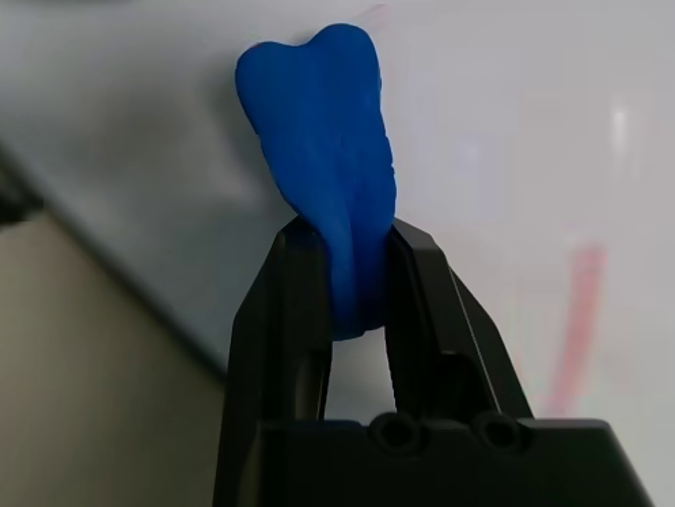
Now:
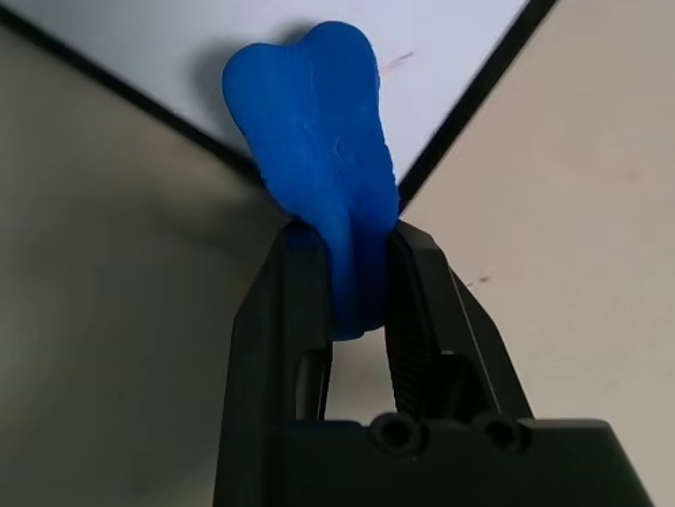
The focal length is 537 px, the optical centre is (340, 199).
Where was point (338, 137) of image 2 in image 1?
moved
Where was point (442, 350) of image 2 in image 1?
on the gripper
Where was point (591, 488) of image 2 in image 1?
on the gripper
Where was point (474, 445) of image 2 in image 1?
on the gripper
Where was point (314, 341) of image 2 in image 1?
on the gripper
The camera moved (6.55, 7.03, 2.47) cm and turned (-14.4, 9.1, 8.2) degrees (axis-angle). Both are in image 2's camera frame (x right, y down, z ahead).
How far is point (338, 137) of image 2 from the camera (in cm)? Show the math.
Same point in image 1: it moved, so can't triangulate
Depth ≈ 11.5 cm
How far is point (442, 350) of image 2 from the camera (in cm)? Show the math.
Same point in image 1: it moves with the camera, so can't triangulate
Depth ≈ 8.4 cm
